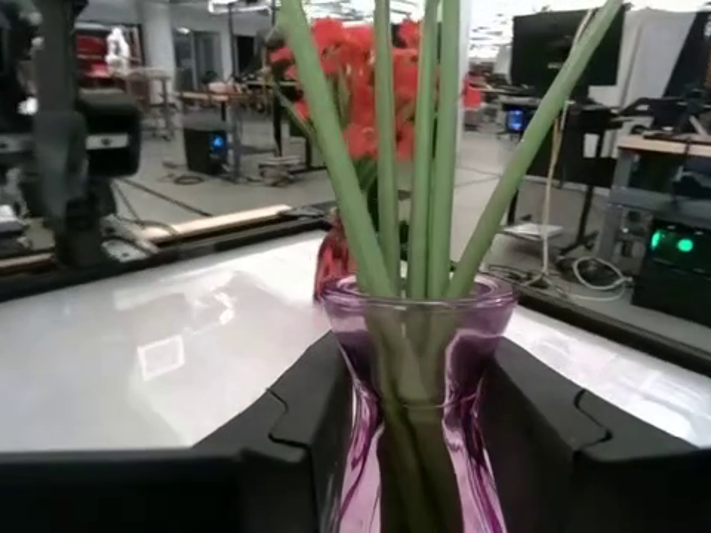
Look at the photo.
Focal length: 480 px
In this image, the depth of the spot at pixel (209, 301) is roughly 22.4 inches.
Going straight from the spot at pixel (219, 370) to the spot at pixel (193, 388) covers 1.2 inches.
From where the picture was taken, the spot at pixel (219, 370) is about 17.2 inches away.
